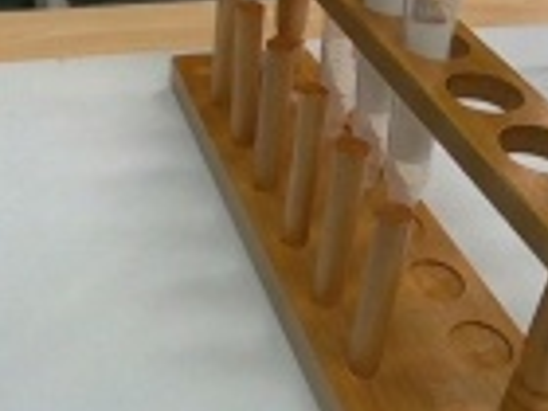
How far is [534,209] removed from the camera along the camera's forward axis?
200 millimetres

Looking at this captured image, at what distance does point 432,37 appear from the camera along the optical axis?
254 millimetres

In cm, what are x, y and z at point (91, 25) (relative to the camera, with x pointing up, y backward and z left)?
(10.2, -48.0, 10.3)

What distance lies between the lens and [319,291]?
0.265m

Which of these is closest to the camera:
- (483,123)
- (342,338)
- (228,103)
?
(483,123)

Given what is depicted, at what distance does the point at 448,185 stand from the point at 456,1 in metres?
0.118

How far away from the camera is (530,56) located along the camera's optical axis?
46.5cm

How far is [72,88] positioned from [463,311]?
0.684 feet

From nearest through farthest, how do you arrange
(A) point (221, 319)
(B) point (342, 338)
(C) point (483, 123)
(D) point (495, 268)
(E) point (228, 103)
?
(C) point (483, 123) < (B) point (342, 338) < (A) point (221, 319) < (D) point (495, 268) < (E) point (228, 103)

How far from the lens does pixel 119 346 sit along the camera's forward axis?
0.265 metres

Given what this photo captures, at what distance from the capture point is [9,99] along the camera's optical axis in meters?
0.371

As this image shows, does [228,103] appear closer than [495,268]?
No

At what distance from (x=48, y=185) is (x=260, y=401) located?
0.417 feet

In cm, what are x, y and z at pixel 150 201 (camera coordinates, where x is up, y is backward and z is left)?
(0.2, -32.5, 4.7)

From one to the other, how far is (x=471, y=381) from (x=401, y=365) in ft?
0.068

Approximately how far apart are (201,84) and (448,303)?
0.156 m

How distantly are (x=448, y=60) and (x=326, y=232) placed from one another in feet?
0.208

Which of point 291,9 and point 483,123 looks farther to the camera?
point 291,9

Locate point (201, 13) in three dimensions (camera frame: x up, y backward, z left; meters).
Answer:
(0.114, -0.506, 0.043)

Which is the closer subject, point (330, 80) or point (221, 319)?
point (221, 319)

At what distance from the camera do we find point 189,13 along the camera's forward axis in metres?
0.505

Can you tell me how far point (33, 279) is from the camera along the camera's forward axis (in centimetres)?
28.4

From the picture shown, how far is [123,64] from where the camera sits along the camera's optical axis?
16.05 inches
